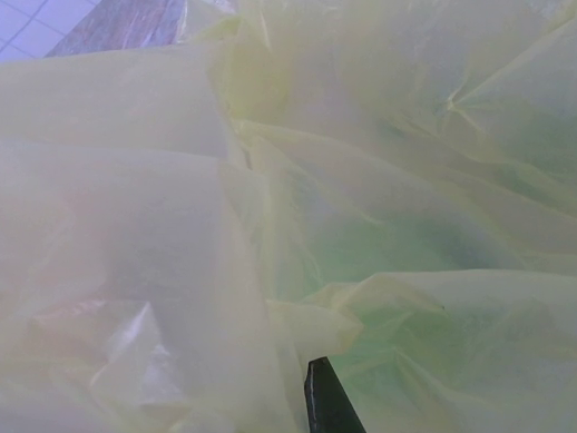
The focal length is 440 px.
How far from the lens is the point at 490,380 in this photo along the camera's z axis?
0.163 metres

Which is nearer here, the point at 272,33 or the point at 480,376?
the point at 480,376

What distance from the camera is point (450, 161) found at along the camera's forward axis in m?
0.202

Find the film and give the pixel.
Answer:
(401, 169)

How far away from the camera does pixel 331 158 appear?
0.753 feet

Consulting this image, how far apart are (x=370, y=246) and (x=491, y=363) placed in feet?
0.229

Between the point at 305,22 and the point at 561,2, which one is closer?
the point at 561,2

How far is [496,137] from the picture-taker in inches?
7.44

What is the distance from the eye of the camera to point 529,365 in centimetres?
15.8

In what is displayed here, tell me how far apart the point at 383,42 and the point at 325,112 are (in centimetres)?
4.8

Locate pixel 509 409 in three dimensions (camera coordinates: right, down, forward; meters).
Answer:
(0.081, 0.070, 0.157)

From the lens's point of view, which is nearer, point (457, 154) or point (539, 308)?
point (539, 308)

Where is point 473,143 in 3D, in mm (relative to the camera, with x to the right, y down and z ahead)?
(84, -33, 195)

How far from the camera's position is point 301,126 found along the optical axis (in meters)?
0.254

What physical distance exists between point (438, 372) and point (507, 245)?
0.192 ft

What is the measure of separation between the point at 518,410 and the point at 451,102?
133 mm

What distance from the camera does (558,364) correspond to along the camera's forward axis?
154 millimetres

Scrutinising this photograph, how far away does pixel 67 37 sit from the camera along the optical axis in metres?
0.554
